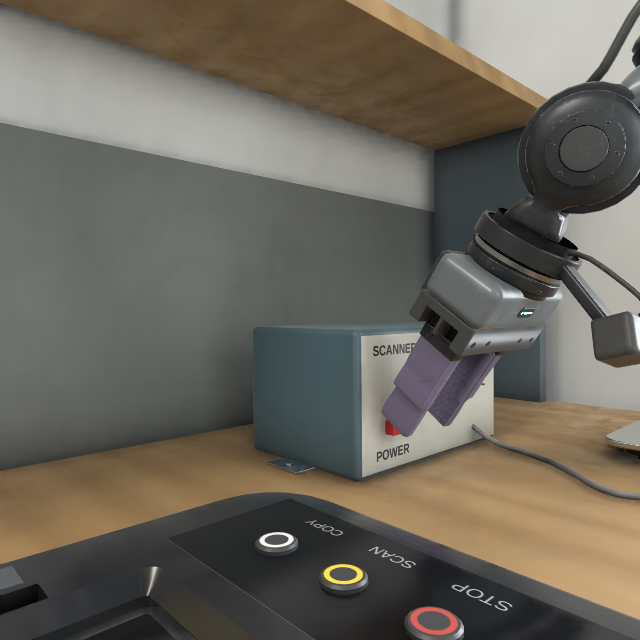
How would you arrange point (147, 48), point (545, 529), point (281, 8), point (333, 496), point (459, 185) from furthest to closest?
point (459, 185), point (147, 48), point (281, 8), point (333, 496), point (545, 529)

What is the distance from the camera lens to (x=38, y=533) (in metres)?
0.321

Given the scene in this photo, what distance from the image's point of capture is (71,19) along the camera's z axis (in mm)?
474

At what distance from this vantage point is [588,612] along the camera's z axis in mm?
152

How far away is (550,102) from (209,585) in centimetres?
29.2

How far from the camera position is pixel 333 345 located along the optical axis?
1.381 feet

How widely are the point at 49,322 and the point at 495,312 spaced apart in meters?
0.391

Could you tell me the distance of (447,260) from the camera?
33.2 centimetres

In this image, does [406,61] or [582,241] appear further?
[582,241]

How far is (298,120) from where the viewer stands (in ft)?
2.263

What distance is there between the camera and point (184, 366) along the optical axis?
574mm

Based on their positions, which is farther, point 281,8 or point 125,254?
point 125,254

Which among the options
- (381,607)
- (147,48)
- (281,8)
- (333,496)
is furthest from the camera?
(147,48)

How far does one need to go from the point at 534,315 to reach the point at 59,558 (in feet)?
1.001

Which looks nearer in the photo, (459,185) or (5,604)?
(5,604)

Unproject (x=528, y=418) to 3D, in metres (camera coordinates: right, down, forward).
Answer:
(0.256, 0.121, 0.644)

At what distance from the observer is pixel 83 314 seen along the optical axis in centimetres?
50.2

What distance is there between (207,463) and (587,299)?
1.091 feet

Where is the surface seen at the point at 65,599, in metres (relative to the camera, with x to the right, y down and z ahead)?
(-0.079, 0.087, 0.163)

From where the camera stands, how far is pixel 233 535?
205mm

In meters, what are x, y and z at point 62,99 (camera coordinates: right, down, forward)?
(-0.243, -0.208, 0.493)

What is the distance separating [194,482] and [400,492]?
0.161 metres

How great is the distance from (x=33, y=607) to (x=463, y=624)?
0.415ft
